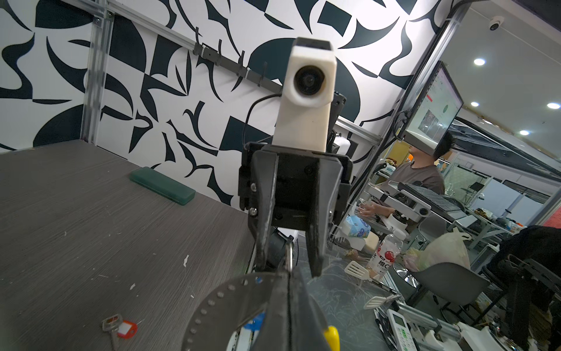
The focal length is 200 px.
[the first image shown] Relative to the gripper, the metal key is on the left.
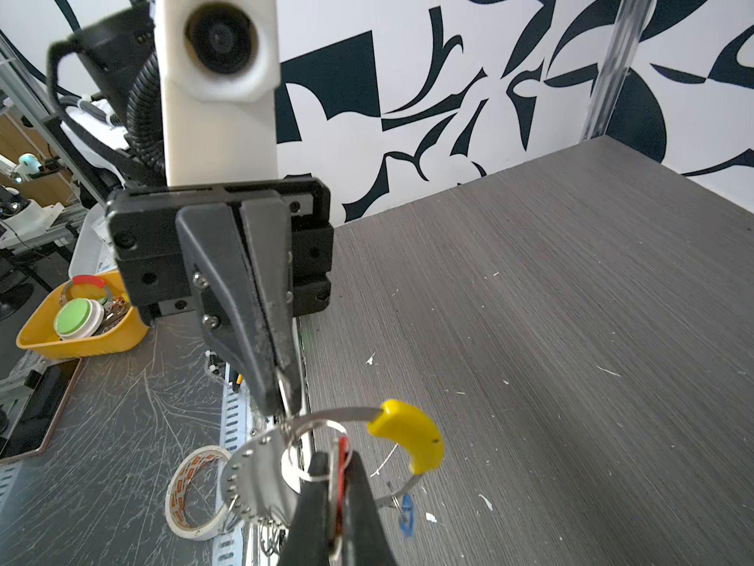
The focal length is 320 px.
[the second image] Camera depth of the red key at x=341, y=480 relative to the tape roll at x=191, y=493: closer.
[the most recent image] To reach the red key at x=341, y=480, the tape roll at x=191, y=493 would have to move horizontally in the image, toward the right.
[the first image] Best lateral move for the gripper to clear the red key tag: right.
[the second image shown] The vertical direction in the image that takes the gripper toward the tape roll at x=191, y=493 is down.
